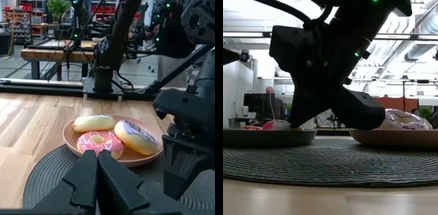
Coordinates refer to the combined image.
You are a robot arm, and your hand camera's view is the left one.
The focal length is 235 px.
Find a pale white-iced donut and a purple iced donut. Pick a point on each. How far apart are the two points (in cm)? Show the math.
Pale white-iced donut: pixel (93, 123), depth: about 44.7 cm
Purple iced donut: pixel (138, 137), depth: about 39.6 cm
Offset across the image: about 7.6 cm
Depth offset = 44.7 - 39.6 = 5.1 cm
Total distance = sqrt(offset across the image^2 + depth offset^2) = sqrt(7.6^2 + 5.1^2) = 9.2 cm
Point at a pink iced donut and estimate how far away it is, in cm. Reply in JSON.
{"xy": [97, 142], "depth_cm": 39.8}
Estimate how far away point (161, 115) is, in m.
0.253
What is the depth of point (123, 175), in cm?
7.8
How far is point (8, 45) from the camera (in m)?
4.568
